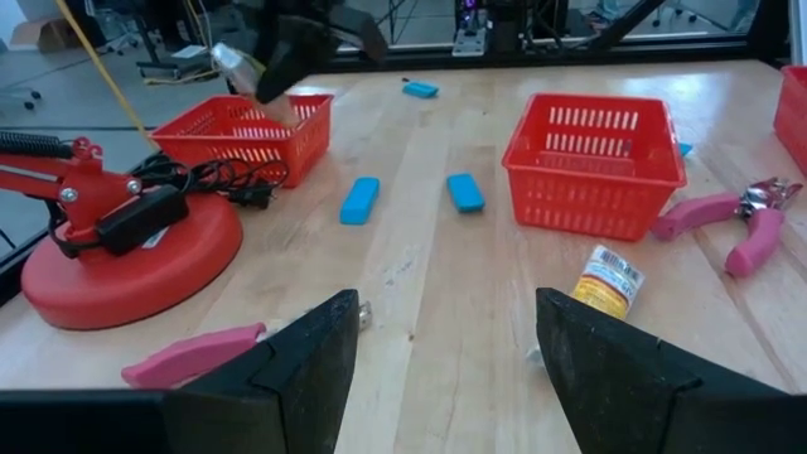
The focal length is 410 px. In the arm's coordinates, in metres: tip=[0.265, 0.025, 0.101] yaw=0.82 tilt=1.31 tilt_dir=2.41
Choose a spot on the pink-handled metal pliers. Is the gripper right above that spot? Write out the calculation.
Pink-handled metal pliers: pixel (760, 206)
Going straight down, the gripper lands: below the picture
Error right in the picture ≈ 0.240 m
Error up in the picture ≈ 0.171 m
Picture right, in the arm's axes = (cos(yaw), sin(yaw)) = (cos(0.82), sin(0.82)) = (0.682, 0.731)
Picture up, in the arm's axes = (-sin(yaw), cos(yaw)) = (-0.731, 0.682)
Move = error right × picture right + error up × picture up = 0.240 × (0.682, 0.731) + 0.171 × (-0.731, 0.682) = (0.039, 0.292) m
New position = tip + move = (0.265, 0.025) + (0.039, 0.292) = (0.304, 0.317) m
Length of the move = √(0.039² + 0.292²) = 0.295 m
Lined up (within 0.02 m)? 0.295 ≥ 0.02, so no
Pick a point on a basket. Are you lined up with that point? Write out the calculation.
Basket: pixel (593, 163)
Going straight down, the gripper lands: below the picture
Error right in the picture ≈ 0.158 m
Error up in the picture ≈ 0.272 m
Picture right, in the arm's axes = (cos(yaw), sin(yaw)) = (cos(0.82), sin(0.82)) = (0.682, 0.731)
Picture up, in the arm's axes = (-sin(yaw), cos(yaw)) = (-0.731, 0.682)
Move = error right × picture right + error up × picture up = 0.158 × (0.682, 0.731) + 0.272 × (-0.731, 0.682) = (-0.091, 0.301) m
New position = tip + move = (0.265, 0.025) + (-0.091, 0.301) = (0.174, 0.326) m
Length of the move = √((-0.091)² + 0.301²) = 0.314 m
Lined up (within 0.02 m)? 0.314 ≥ 0.02, so no
